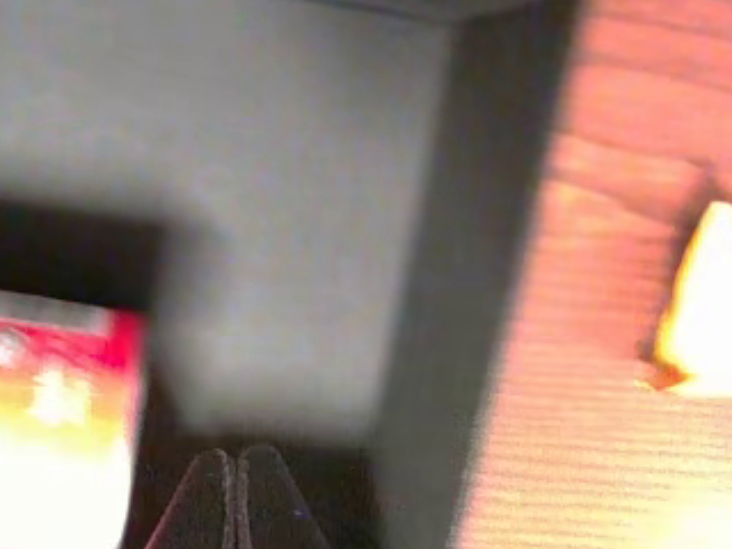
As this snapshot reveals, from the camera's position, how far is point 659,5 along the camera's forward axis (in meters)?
0.25

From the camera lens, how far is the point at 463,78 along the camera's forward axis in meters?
0.22

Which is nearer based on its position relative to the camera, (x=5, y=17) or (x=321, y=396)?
(x=5, y=17)

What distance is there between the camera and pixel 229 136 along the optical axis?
223 millimetres

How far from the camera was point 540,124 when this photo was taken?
0.555ft

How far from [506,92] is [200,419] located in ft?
0.45

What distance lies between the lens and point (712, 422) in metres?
0.29

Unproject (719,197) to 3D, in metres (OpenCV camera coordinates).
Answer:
(0.115, -0.026, 0.270)

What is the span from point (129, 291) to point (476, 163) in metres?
0.11

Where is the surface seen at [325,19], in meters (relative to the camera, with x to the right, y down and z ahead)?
(-0.012, -0.077, 0.222)

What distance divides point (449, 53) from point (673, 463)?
16.6 centimetres

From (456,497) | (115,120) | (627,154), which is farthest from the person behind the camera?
(627,154)

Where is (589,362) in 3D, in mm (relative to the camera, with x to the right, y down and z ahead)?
(74, 29, 272)

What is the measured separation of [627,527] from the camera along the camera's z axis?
0.29 meters

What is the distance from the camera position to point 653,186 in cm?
26.3

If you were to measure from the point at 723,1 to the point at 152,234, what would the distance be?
19.6cm

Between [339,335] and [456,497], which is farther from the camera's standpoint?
[339,335]

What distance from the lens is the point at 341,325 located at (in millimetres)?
245

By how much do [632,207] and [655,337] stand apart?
0.05m

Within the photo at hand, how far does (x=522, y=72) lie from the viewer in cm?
18.2

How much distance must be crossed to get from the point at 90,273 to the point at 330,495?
107 millimetres

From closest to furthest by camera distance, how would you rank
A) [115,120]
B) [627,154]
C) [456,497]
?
[456,497] < [115,120] < [627,154]
